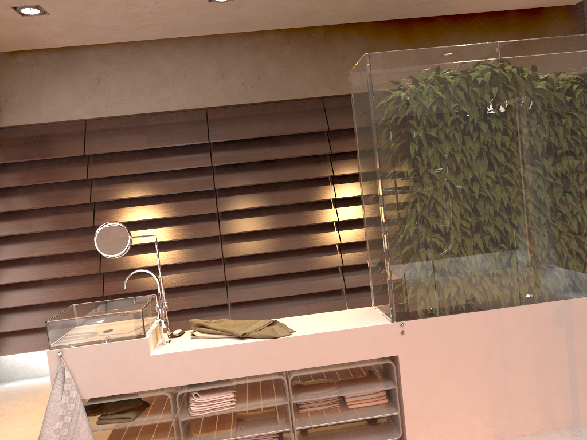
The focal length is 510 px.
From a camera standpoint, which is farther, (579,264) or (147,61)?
(147,61)

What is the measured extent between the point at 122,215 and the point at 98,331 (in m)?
2.05

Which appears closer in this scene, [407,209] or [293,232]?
[407,209]

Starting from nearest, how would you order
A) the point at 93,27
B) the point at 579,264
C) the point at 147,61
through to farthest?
the point at 579,264
the point at 93,27
the point at 147,61

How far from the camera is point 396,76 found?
7.32 feet

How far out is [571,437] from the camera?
2.30 metres

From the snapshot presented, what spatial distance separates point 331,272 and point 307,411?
197 cm

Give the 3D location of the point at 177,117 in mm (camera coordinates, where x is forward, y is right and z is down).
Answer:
(4193, -957, -844)

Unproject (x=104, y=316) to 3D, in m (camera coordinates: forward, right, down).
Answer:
(2.18, -0.81, 0.41)

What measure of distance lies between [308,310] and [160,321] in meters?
2.06

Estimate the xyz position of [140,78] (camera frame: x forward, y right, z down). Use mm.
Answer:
(4099, -1232, -1144)

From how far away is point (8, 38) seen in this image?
349 centimetres

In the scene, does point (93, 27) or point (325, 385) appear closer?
point (325, 385)

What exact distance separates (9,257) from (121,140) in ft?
4.18

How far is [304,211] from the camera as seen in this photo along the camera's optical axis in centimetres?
425

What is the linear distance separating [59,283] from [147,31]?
210 cm

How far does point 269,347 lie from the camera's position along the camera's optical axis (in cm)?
224

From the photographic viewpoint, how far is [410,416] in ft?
7.60

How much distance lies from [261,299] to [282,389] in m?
1.82

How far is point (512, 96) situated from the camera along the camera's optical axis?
7.49ft

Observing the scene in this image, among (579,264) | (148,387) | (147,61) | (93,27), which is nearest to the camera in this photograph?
(148,387)

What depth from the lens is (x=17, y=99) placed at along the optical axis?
4024 mm

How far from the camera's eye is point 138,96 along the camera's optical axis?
13.5 ft
